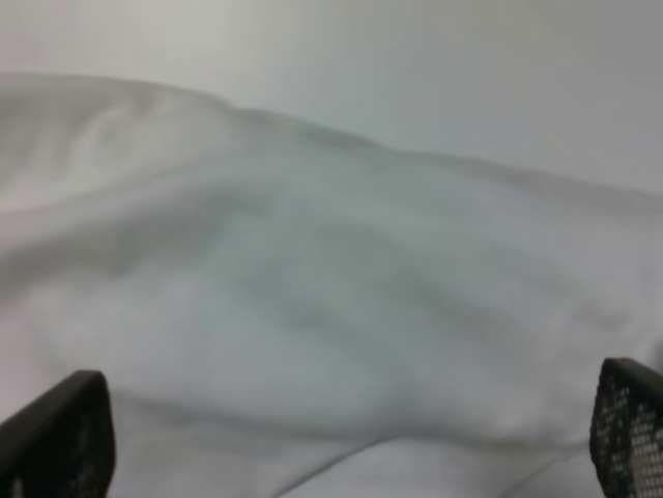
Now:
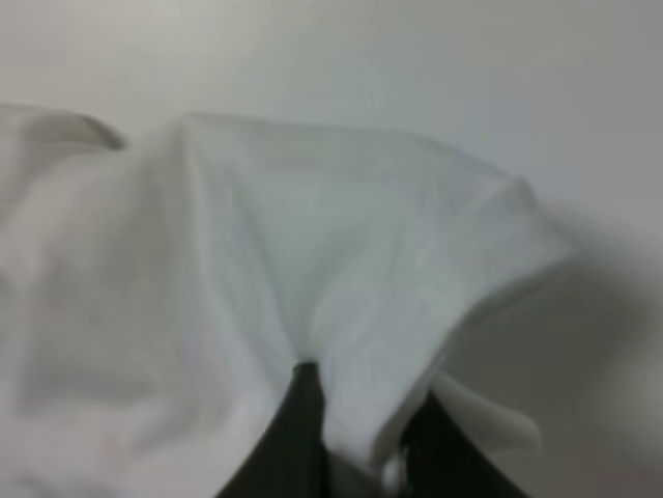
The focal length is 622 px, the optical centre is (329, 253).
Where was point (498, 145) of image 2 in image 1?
[529, 95]
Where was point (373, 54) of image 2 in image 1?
[440, 35]
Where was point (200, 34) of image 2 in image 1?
[318, 25]
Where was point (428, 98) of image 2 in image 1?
[479, 63]
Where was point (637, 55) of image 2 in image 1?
[623, 31]
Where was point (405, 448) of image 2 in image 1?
on the gripper
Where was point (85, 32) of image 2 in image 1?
[236, 26]
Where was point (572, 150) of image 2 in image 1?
[580, 97]
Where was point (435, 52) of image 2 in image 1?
[484, 32]
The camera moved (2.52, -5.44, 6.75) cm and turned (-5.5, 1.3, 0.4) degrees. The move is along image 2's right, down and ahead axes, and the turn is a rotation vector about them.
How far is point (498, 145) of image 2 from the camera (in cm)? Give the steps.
Match in image 1: (529, 95)
Lens distortion: small
With the camera's turn undone = (529, 95) rotated by (5.5, -1.3, -0.4) degrees = (518, 30)
Shift in y = 30 - 145 = -115 px
Pixels from centre = 30 - 253 = -223 px
Depth = (focal length * move down - pixels from centre * move ahead) / shift = (622 * (-5.44) - (-223) * 6.75) / (-115) = (-3383.68 - (-1505.25)) / (-115) = -1878.43 / (-115) = 16.3 cm
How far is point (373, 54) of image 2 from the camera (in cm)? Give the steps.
Match in image 1: (440, 35)
Lens distortion: small
With the camera's turn undone = (440, 35) rotated by (5.5, -1.3, -0.4) degrees = (428, -34)
Shift in y = -34 - 54 = -88 px
Pixels from centre = -34 - 253 = -287 px
Depth = (focal length * move down - pixels from centre * move ahead) / shift = (622 * (-5.44) - (-287) * 6.75) / (-88) = (-3383.68 - (-1937.25)) / (-88) = -1446.43 / (-88) = 16.4 cm
